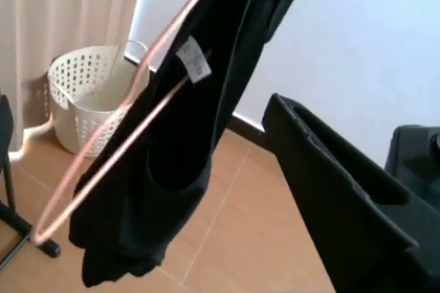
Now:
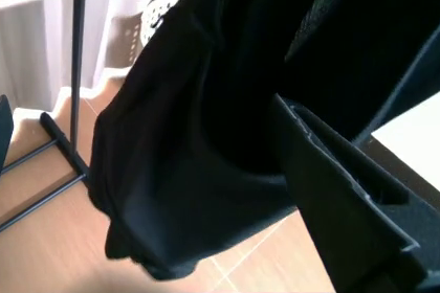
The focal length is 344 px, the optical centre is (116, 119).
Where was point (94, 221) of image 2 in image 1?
[50, 276]
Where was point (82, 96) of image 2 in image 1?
[11, 161]
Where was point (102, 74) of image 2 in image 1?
[23, 136]
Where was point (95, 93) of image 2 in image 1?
[21, 155]
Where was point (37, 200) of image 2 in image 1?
out of view
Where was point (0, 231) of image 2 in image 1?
out of view
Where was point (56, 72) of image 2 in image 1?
out of view
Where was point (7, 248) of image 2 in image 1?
out of view
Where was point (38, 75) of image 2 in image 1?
out of view
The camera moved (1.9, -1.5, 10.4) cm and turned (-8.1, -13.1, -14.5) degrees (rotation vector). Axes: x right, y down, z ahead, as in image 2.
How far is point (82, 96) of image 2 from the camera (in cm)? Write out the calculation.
In image 1: (11, 161)
Lens distortion: small
With the camera's turn undone = (11, 161) rotated by (8.1, 13.1, 14.5) degrees = (91, 95)
Parallax in x = 91 - 82 = 9 px, too small to triangulate
Depth by eye: about 133.5 cm
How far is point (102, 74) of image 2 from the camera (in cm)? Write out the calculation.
In image 1: (23, 136)
Lens distortion: small
With the camera's turn undone = (23, 136) rotated by (8.1, 13.1, 14.5) degrees = (108, 74)
Parallax in x = 108 - 102 = 6 px, too small to triangulate
Depth by eye: about 135.5 cm
